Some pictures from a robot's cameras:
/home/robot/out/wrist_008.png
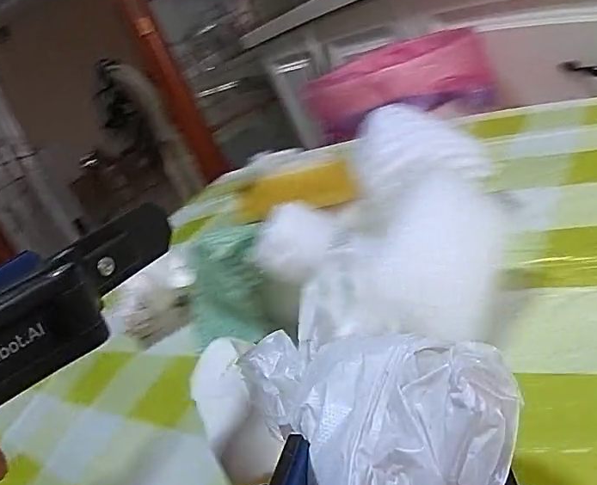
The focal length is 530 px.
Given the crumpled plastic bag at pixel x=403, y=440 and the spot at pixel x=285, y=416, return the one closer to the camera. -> The crumpled plastic bag at pixel x=403, y=440.
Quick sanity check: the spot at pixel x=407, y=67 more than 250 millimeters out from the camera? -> Yep.
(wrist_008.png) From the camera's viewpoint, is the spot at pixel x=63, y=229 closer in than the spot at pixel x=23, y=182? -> Nope.
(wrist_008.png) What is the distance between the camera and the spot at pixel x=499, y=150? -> 416 millimeters.
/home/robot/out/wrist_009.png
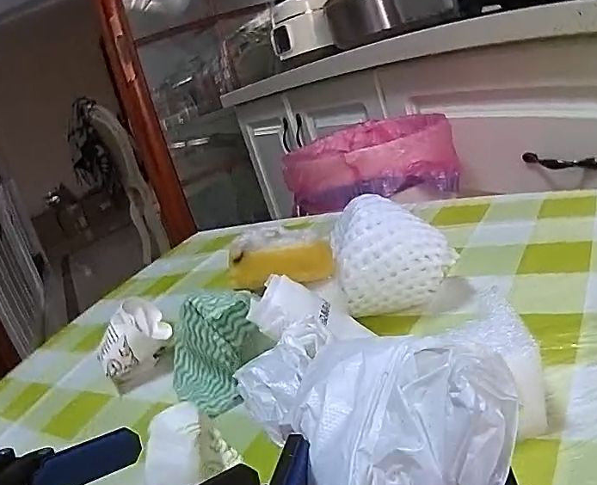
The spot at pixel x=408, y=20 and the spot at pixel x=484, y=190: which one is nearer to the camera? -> The spot at pixel x=484, y=190.
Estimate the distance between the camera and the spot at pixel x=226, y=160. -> 1829 millimeters.
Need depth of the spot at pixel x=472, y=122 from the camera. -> 767 millimeters.
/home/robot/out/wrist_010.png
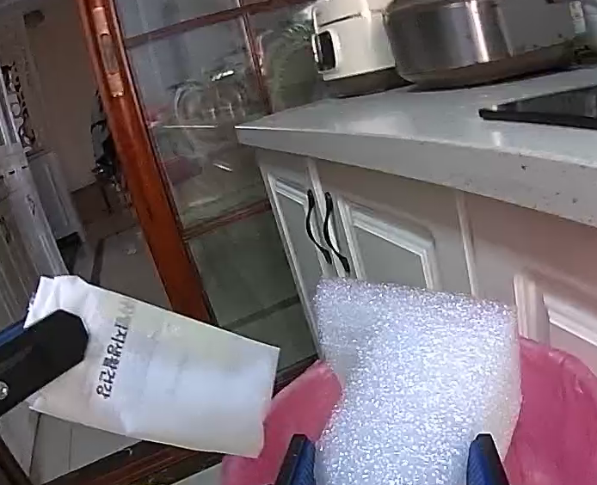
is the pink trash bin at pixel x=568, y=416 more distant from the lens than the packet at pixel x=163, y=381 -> Yep.
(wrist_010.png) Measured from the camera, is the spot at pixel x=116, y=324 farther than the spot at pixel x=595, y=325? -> Nope.
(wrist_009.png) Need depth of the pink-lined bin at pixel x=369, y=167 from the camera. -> 659 millimeters.
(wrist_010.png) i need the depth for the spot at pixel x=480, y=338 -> 128 millimeters.
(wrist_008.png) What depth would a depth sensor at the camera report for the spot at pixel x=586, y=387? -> 176 millimeters.
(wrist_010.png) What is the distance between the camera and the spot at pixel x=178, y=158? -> 1287 millimeters.
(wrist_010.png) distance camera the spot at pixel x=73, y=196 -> 5106 millimeters.
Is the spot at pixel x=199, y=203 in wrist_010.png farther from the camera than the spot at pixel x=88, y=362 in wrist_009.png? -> Yep.
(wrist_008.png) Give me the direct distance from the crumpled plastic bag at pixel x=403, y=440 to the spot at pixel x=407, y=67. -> 553 millimeters.
